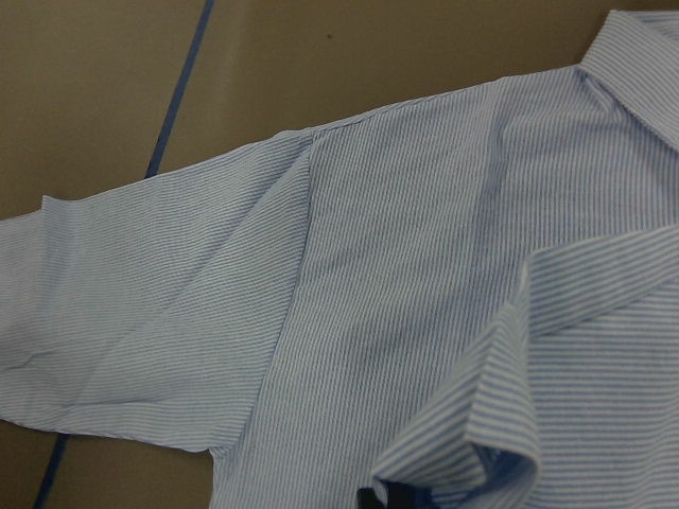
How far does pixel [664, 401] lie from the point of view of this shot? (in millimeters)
231 millimeters.

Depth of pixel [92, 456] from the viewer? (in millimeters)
331 millimeters.

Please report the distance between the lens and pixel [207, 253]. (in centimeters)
34.5 centimeters.

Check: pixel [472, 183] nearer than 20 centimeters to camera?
No.

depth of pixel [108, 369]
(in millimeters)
340 millimeters.

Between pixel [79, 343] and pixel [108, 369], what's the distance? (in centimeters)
3.5 centimeters.

